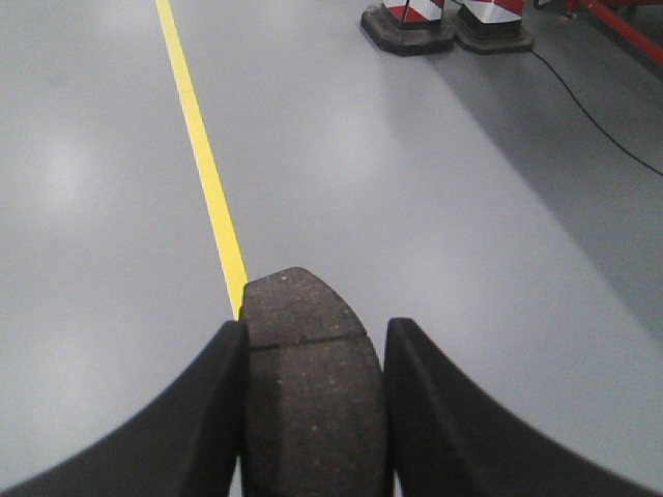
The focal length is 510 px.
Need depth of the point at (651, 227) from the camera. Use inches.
63.2 in or so.
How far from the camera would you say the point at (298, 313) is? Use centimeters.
Estimated at 14.7 cm.
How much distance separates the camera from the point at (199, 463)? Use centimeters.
7.9 cm, roughly.
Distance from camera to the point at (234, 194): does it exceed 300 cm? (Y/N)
N
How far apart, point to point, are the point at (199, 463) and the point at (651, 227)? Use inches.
Looks like 73.1 in.
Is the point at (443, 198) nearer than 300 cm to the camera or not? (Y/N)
Y
